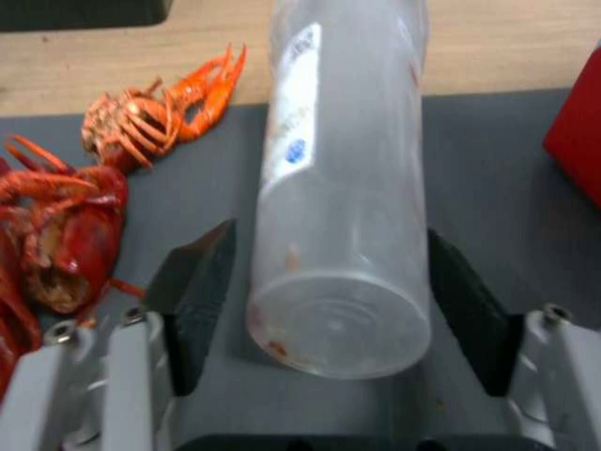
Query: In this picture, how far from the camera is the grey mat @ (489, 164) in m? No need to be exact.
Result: 0.19 metres.
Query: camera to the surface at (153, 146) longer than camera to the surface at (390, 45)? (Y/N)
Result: Y.
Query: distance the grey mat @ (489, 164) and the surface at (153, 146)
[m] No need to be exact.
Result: 0.21 metres.
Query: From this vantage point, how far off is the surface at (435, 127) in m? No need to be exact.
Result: 0.21 metres.
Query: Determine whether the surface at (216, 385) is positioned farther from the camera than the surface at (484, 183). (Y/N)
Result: N.
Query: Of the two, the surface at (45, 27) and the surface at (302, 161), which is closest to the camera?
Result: The surface at (302, 161).
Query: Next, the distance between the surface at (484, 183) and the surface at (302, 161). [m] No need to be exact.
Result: 0.13 metres.
